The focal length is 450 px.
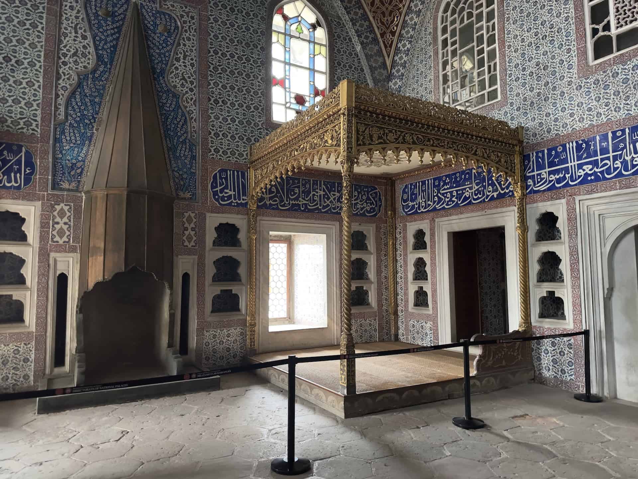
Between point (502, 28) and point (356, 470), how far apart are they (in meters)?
5.23

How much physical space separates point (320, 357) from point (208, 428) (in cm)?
123

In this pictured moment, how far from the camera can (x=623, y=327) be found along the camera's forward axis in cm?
438

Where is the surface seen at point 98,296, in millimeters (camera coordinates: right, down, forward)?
(-2502, 651, 5059)

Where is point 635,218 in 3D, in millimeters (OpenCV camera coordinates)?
(2949, -193, 4148)

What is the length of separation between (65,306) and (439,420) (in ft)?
13.0

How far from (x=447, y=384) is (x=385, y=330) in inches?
96.6

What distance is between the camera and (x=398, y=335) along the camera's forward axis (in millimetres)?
6852

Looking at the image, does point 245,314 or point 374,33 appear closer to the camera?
point 245,314

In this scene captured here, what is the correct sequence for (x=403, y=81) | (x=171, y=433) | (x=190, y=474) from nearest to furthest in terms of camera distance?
(x=190, y=474), (x=171, y=433), (x=403, y=81)

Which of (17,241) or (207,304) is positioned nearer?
(17,241)

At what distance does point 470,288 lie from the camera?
255 inches

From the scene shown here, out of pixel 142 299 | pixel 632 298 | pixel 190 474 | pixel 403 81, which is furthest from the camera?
pixel 403 81

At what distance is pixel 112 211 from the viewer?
4.58 metres

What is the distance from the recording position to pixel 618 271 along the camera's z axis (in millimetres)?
4395

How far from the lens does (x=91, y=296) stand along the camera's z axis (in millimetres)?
5016

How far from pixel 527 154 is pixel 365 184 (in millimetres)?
2379

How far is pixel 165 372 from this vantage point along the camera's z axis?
492 cm

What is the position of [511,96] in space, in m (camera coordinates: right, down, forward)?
(2.31, -1.71, 5.34)

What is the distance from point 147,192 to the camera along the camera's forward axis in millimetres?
4695

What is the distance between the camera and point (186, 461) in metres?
2.96

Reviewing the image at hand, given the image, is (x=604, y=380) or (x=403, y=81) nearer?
(x=604, y=380)

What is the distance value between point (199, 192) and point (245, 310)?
1615 millimetres
